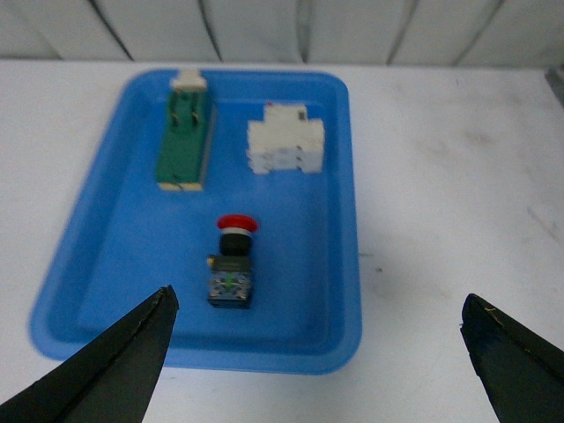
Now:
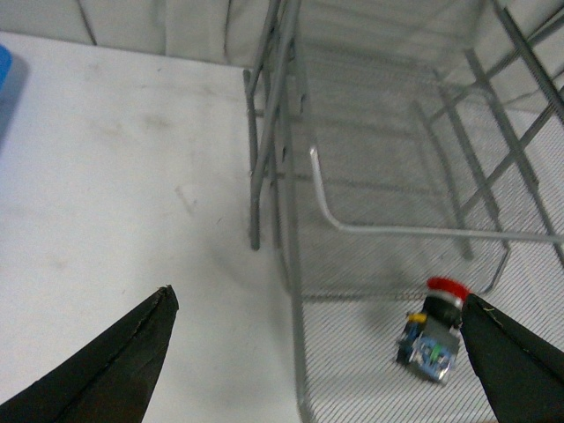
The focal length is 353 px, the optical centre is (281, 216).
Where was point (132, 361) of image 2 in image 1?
on the gripper
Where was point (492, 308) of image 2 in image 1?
on the gripper
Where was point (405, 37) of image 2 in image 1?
out of view
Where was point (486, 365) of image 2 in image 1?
on the gripper
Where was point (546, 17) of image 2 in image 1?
out of view
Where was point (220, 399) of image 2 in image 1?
out of view
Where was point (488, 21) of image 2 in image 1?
out of view
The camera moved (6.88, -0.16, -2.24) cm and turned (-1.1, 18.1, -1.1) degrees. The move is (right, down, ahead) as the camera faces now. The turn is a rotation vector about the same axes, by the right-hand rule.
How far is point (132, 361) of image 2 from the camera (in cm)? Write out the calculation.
In image 1: it moves with the camera, so can't triangulate
Estimated depth ≈ 7.7 cm
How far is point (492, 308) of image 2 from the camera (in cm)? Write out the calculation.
In image 1: it moves with the camera, so can't triangulate
Estimated depth ≈ 8.9 cm
